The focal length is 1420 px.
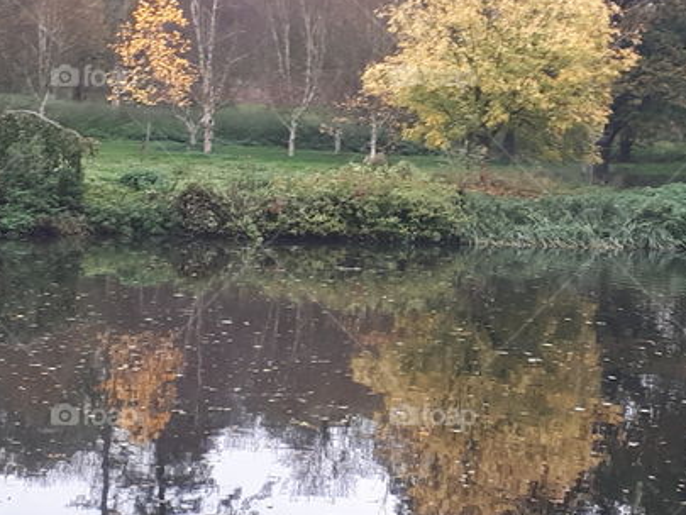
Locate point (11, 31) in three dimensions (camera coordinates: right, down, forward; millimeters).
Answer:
(-9124, -6229, 39056)

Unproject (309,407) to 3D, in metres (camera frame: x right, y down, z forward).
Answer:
(-0.28, 1.24, 11.85)

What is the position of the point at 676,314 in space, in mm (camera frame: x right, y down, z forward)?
(4442, 755, 18749)

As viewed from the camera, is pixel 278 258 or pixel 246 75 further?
pixel 246 75

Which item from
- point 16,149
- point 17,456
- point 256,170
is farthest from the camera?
point 256,170

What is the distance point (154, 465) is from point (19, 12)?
101 ft

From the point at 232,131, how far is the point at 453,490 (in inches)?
1314

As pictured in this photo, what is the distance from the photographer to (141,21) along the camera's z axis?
1456 inches

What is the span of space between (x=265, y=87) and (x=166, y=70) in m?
4.52

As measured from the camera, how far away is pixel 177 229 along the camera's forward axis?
25.3 metres

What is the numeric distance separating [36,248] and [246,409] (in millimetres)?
12506

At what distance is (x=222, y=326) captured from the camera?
51.9 ft

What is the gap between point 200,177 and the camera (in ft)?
87.8

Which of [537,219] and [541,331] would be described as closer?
[541,331]

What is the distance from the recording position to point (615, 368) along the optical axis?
14287mm

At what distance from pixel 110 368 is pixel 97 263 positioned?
8755 mm

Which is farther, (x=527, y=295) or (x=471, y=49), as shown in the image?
(x=471, y=49)

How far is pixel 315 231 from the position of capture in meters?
25.9

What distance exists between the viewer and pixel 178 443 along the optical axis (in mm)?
10417

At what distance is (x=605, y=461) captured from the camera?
1039cm

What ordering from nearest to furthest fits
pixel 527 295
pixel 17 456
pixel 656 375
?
pixel 17 456 < pixel 656 375 < pixel 527 295

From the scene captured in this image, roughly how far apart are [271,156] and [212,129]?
2559 mm

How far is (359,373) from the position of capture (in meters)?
13.5
